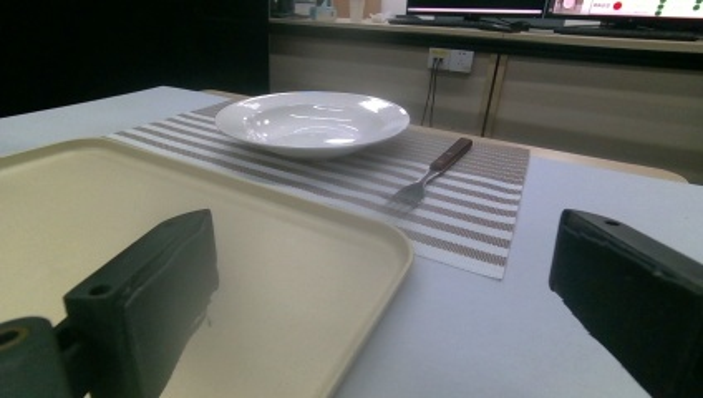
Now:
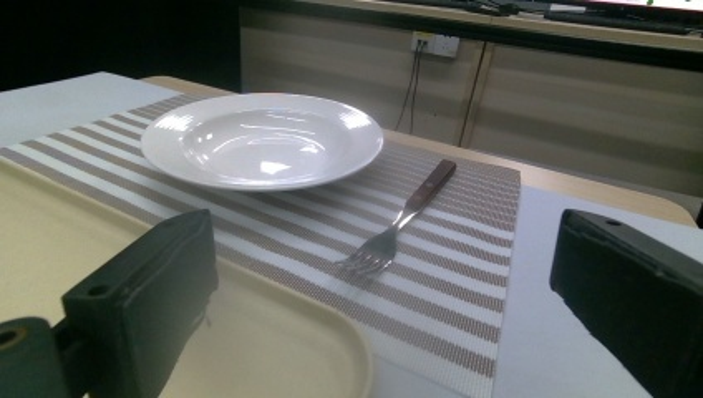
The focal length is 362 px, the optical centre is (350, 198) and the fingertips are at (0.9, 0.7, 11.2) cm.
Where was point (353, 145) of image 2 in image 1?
[384, 126]
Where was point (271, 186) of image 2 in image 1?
[320, 149]
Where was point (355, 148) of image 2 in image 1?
[385, 128]
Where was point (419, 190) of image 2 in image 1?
[441, 156]
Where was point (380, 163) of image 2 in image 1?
[406, 143]
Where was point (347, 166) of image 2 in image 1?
[379, 137]
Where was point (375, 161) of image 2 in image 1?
[402, 142]
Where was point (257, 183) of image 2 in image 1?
[309, 147]
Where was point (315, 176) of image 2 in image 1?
[356, 143]
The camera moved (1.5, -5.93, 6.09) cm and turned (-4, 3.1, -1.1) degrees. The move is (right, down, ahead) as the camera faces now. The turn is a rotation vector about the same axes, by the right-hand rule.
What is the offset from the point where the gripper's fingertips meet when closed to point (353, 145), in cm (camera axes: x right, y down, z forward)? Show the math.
Same point in image 1: (384, 126)
Lens distortion: small
With the camera's turn undone = (384, 126) rotated by (4, -3.1, 1.1) degrees = (366, 100)
Parallax in y = 100 - 145 = -45 px
Pixels from centre = 100 - 198 = -98 px
Depth = (focal length × move down - pixels from centre × move ahead) / parallax = (362 × (-5.93) - (-98) × 6.09) / (-45) = (-2146.66 - (-596.82)) / (-45) = -1549.84 / (-45) = 34.4 cm
Right of the camera = (x - centre x) × depth / focal length = (353 - 350) × 34.4 / 362 = 0.3 cm
Down from the camera = (y - centre y) × depth / focal length = (145 - 198) × 34.4 / 362 = -5.0 cm
Offset = (right, down, depth) - fingertips = (0.3, -5.0, 34.4) - (0.9, 0.7, 11.2) = (-0.6, -5.7, 23.2) cm
Is that point where the fingertips would close? no
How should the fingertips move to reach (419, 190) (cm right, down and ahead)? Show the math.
Same point in image 1: (441, 156)
Lens distortion: small
With the camera's turn undone = (441, 156) rotated by (4, -3.1, 1.1) degrees = (422, 132)
Parallax in y = 132 - 190 = -58 px
Pixels from centre = 132 - 198 = -66 px
Depth = (focal length × move down - pixels from centre × move ahead) / parallax = (362 × (-5.93) - (-66) × 6.09) / (-58) = (-2146.66 - (-401.94)) / (-58) = -1744.72 / (-58) = 30.1 cm
Right of the camera = (x - centre x) × depth / focal length = (419 - 350) × 30.1 / 362 = 5.7 cm
Down from the camera = (y - centre y) × depth / focal length = (190 - 198) × 30.1 / 362 = -0.7 cm
Offset = (right, down, depth) - fingertips = (5.7, -0.7, 30.1) - (0.9, 0.7, 11.2) = (4.8, -1.4, 18.9) cm
Is that point where the fingertips would close? no
